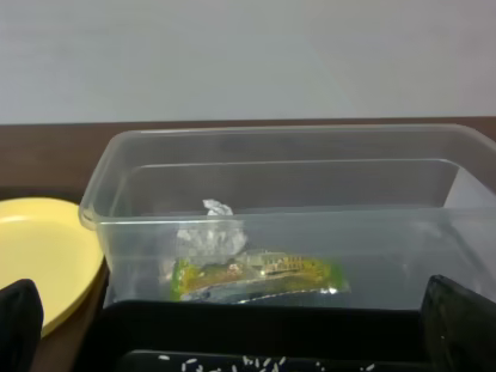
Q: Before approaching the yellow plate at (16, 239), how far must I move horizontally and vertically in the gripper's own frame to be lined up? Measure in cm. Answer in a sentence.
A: It's 20.0 cm to the left and 14.1 cm down in the gripper's frame.
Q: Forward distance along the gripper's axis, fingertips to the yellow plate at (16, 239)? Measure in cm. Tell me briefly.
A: About 23.5 cm along the axis.
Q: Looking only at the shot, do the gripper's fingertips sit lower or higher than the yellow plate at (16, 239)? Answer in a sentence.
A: The gripper's fingertips are lower in the shot.
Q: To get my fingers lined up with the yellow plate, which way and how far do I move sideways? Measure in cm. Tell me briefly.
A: 20.0 cm to the left, more or less.
